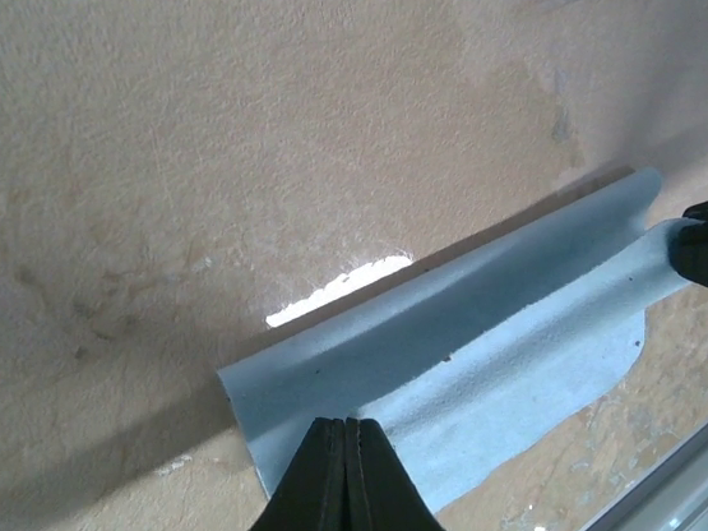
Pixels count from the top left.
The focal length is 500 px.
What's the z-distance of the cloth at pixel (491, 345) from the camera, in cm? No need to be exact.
13 cm
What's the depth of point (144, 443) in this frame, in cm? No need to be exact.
10 cm
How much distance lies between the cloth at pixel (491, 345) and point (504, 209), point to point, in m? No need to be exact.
0.04 m
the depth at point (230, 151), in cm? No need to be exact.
9 cm
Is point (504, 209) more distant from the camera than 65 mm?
yes
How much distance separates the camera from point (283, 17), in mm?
91 mm
